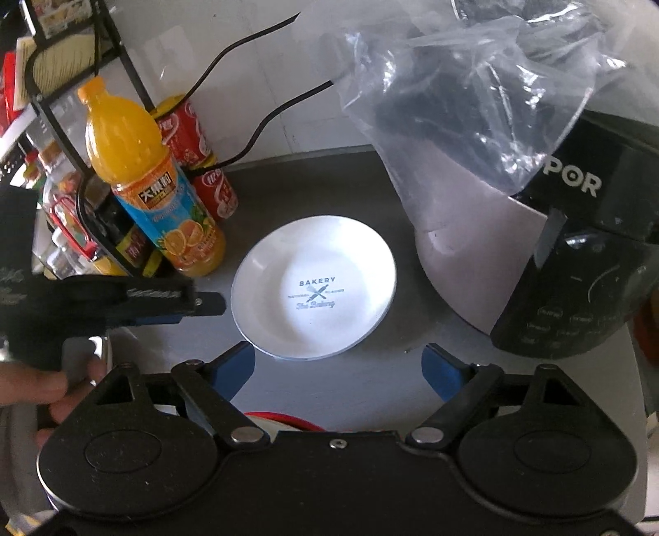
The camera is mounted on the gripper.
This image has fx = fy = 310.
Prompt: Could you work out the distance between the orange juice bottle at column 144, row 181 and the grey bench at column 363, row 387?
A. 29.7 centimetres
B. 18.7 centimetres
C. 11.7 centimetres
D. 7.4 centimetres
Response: A

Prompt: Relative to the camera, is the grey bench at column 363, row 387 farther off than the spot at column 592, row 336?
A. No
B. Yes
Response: B

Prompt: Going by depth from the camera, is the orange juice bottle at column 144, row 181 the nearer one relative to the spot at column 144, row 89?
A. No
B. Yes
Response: B

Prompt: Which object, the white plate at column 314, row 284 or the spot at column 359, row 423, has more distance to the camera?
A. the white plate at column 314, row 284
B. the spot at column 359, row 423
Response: A

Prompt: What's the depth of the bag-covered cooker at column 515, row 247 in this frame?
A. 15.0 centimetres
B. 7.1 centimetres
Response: A

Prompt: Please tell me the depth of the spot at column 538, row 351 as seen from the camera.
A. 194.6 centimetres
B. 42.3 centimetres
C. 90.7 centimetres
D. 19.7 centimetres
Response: D

